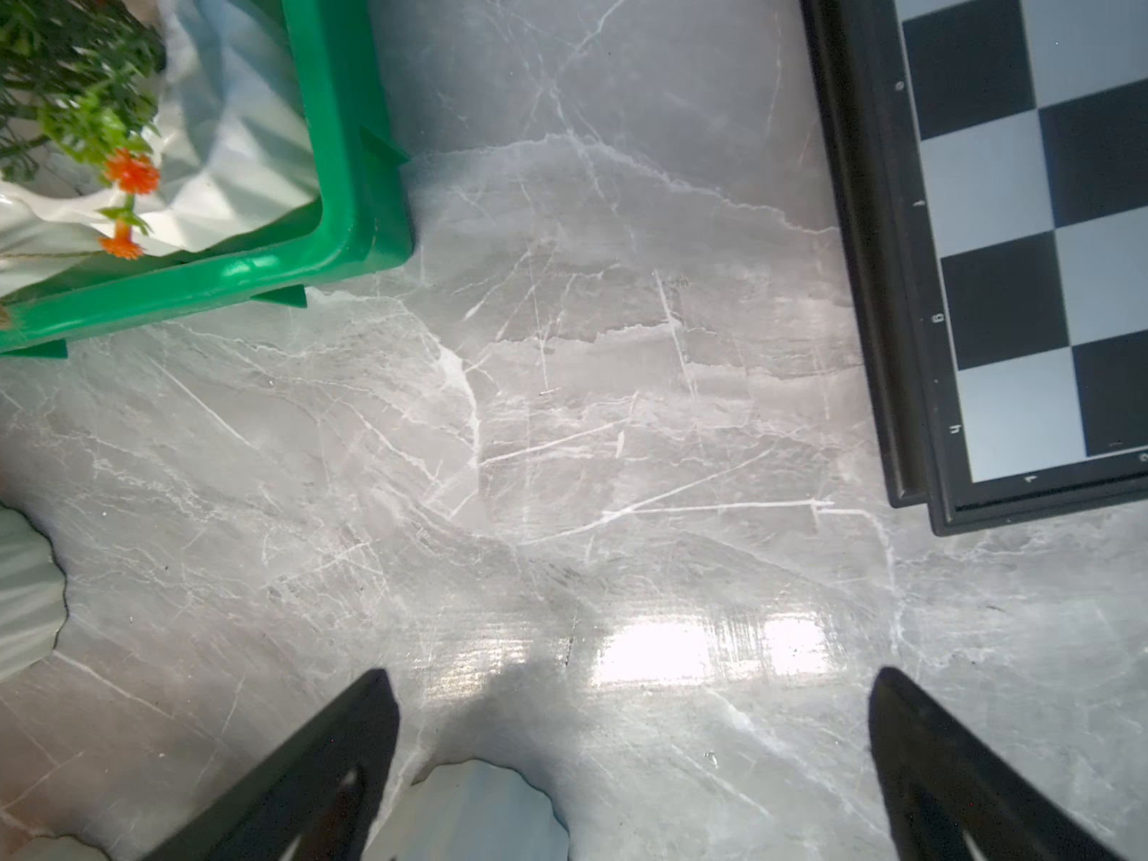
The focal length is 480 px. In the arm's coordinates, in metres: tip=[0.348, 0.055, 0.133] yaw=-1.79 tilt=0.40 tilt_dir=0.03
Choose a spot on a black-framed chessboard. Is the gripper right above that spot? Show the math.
Black-framed chessboard: at (1083, 156)
Spot straight below the gripper: (664, 523)
Error right in the image ~ 0.134 m
Error up in the image ~ 0.125 m
Image right, in the arm's axes = (cos(yaw), sin(yaw)) = (cos(-1.79), sin(-1.79)) = (-0.217, -0.976)
Image up, in the arm's axes = (-sin(yaw), cos(yaw)) = (0.976, -0.217)
Move = error right * image right + error up * image up = 0.134 * (-0.217, -0.976) + 0.125 * (0.976, -0.217) = (0.093, -0.158) m
Goal = tip + move = (0.348, 0.055) + (0.093, -0.158) = (0.441, -0.103) m
Length of the move = sqrt(0.093**2 + (-0.158)**2) = 0.183 m
Lined up (within 0.02 m)? 0.183 >= 0.02, so no
